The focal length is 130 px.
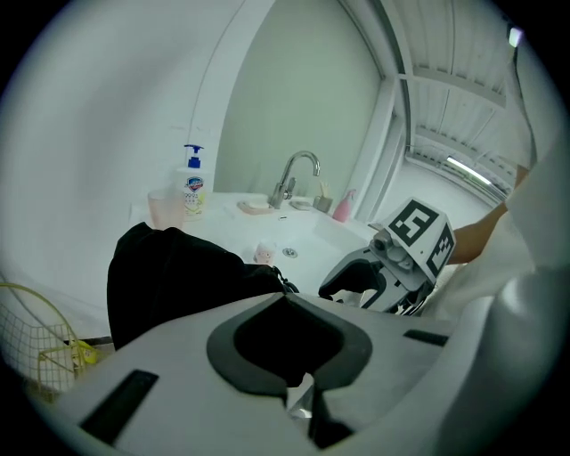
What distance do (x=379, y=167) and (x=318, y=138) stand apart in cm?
222.4

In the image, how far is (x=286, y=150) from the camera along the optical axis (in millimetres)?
708

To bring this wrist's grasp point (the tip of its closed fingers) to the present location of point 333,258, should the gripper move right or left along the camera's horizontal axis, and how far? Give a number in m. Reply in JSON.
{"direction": "right", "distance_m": 0.236}

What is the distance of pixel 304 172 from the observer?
0.887m

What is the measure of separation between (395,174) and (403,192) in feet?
1.557

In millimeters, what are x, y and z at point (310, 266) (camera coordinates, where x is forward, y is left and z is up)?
(543, -107, -160)

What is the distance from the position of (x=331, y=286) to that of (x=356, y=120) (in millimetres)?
1568

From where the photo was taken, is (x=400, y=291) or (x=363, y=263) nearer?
(x=400, y=291)

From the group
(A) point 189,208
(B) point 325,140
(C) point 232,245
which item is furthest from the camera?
(B) point 325,140

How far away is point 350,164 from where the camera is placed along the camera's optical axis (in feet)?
4.387

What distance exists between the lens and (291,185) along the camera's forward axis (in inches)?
24.06

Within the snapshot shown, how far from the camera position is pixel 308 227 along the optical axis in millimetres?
747

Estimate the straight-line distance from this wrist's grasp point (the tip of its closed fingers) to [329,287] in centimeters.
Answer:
12.1

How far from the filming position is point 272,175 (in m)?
0.732

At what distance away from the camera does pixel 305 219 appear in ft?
2.299

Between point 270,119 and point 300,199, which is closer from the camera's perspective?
point 270,119

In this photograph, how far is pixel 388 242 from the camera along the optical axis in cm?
15.5

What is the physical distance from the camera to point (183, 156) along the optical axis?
0.936ft

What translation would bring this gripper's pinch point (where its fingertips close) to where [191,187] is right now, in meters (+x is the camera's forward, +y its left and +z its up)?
(0.184, 0.242, 0.157)

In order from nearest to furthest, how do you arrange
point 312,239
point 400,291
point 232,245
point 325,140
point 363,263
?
1. point 400,291
2. point 363,263
3. point 232,245
4. point 312,239
5. point 325,140

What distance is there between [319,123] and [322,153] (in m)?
0.228

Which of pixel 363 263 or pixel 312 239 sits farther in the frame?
pixel 312 239

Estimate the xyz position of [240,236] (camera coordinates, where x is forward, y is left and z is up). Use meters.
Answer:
(0.445, 0.148, -0.028)

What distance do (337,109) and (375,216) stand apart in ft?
8.669

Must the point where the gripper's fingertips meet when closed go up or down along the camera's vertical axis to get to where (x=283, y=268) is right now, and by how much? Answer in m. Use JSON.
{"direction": "down", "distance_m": 0.092}

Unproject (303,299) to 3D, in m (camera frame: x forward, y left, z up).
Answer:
(0.096, -0.014, -0.055)

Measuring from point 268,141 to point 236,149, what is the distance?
178mm
